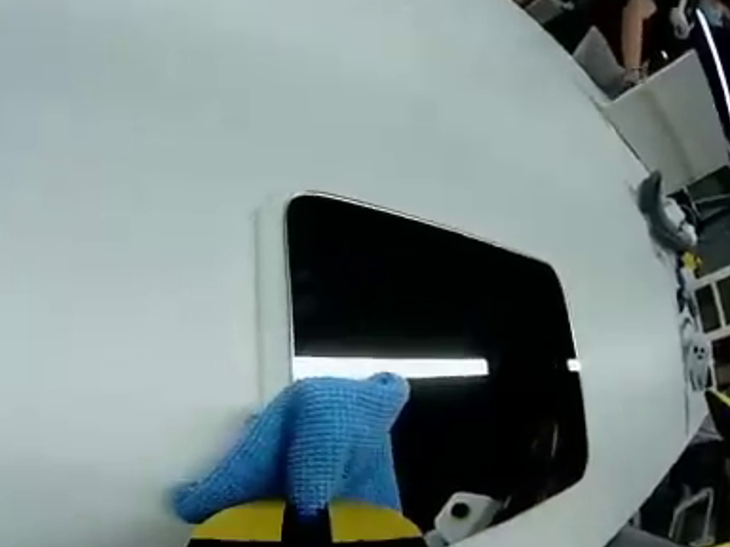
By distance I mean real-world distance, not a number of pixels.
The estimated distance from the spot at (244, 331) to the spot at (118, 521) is 8.2cm.
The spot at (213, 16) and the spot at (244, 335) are 21.3cm apart.
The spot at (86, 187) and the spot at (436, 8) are 52.0cm apart.
